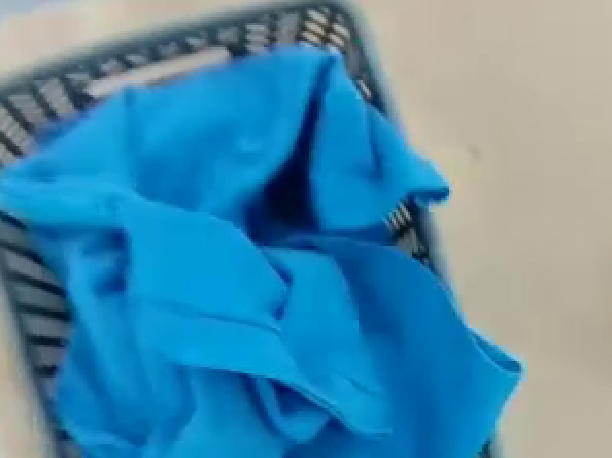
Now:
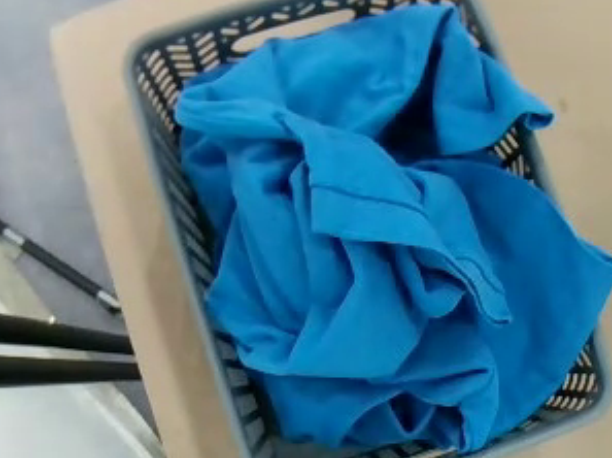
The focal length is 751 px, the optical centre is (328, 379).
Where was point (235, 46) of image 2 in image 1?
[90, 90]
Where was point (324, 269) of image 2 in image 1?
[165, 384]
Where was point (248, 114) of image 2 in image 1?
[77, 199]
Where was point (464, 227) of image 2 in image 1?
[340, 321]
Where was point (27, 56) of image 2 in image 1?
out of view
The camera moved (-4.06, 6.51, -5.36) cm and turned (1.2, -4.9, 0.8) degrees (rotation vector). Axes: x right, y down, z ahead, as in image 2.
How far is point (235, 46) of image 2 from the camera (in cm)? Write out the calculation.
Same point in image 1: (90, 90)
Lens distortion: too large to triangulate
Estimated depth ≈ 45.5 cm
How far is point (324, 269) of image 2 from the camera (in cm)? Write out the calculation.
Same point in image 1: (165, 384)
Lens distortion: small
Corrected for the turn = (165, 384) rotated by (-1.2, 4.9, -0.8) degrees = (231, 401)
Disparity in y = 401 - 269 = 132 px
Pixels from centre = 401 - 379 = 22 px
Depth = (focal length × move down - pixels from centre × move ahead) / disparity = (751 × 6.51 - 22 × (-5.36)) / 132 = (4889.01 - (-117.92)) / 132 = 5006.93 / 132 = 37.9 cm
